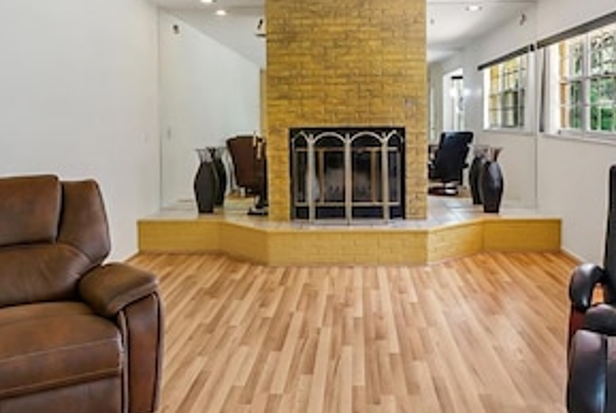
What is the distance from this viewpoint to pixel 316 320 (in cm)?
407

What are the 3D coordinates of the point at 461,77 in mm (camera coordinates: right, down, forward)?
(2729, -2297, 10553)

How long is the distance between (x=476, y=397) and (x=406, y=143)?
3292mm

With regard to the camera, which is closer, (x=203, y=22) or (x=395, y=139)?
(x=395, y=139)

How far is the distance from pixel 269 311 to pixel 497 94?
217 inches

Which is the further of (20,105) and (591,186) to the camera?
(591,186)

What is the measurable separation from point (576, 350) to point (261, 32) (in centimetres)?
598

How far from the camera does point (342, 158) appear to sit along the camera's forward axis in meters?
5.92

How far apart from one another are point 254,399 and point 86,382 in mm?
747

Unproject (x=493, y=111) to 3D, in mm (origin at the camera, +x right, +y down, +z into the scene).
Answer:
(2691, -1385, 8636)

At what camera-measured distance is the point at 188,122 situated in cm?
768

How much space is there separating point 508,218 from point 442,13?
2.59 m

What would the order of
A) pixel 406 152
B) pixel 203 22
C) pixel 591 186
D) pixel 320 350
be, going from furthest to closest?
pixel 203 22 → pixel 406 152 → pixel 591 186 → pixel 320 350

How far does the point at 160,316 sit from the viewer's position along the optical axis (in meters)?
2.83

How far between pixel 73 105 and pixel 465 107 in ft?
23.9

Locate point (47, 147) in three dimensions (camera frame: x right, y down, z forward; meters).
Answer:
(-1.71, -0.41, 4.23)

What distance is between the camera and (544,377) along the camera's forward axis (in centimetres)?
309

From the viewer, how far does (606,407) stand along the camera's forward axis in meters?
2.08

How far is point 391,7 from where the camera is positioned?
5685 millimetres

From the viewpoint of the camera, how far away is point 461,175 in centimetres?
849

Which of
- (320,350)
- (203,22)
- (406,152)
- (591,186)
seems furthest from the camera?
(203,22)

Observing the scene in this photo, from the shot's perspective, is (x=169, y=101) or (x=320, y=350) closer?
(x=320, y=350)

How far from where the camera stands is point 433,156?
8.70m
